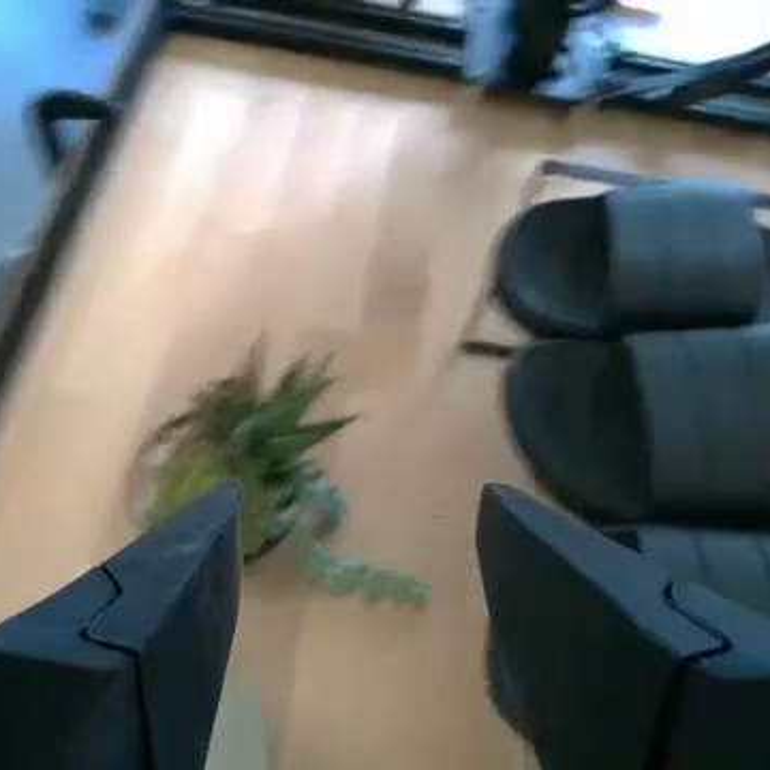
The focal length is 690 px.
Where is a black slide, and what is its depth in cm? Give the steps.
Location: (683, 428)
Edges: (736, 527), (751, 328)
Apparent size = √((751 − 736)² + (527 − 328)²) = 200 px
Actual size ≈ 8.7 cm
Distance from the camera = focal length × actual size ÷ apparent size = 690 × 8.7 ÷ 200 = 30.0 cm
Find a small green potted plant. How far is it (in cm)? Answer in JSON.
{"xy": [244, 435], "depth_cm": 39.2}
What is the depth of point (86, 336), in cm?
52.8
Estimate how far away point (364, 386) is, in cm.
52.2
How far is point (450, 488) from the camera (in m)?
0.49
